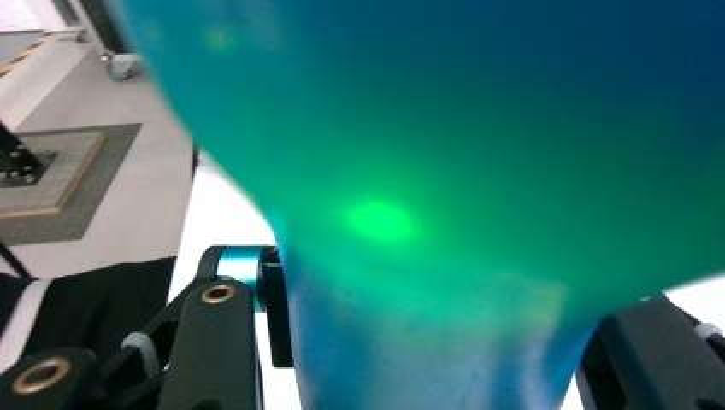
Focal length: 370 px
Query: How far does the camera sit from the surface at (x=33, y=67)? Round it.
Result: Approximately 7 ft.
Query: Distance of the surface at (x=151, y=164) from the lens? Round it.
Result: Estimated at 5 ft.
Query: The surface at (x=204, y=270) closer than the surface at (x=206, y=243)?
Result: Yes
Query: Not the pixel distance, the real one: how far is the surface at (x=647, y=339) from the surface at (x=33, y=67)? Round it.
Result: Around 10 ft, point to point.
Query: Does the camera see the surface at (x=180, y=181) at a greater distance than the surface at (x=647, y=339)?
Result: Yes
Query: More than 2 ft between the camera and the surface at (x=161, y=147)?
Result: Yes
